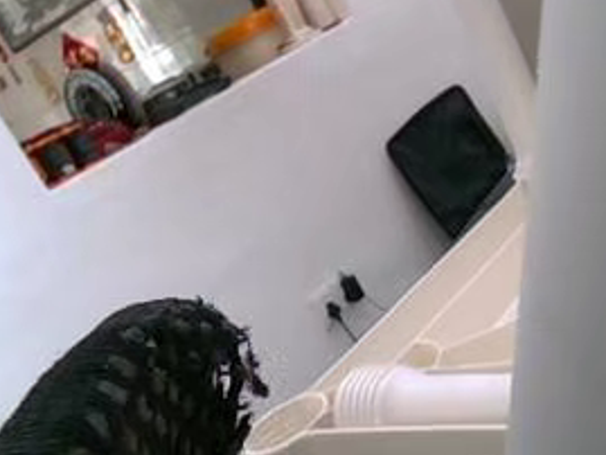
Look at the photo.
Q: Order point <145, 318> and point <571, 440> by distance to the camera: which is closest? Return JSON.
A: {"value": "point <571, 440>"}
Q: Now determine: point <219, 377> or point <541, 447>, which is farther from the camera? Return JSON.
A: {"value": "point <219, 377>"}
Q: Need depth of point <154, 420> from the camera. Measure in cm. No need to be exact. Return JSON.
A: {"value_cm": 8}
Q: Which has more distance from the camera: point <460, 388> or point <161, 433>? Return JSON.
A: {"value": "point <460, 388>"}
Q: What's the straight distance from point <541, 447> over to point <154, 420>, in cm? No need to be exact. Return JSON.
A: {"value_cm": 3}
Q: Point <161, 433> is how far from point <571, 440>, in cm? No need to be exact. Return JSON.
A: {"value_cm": 4}
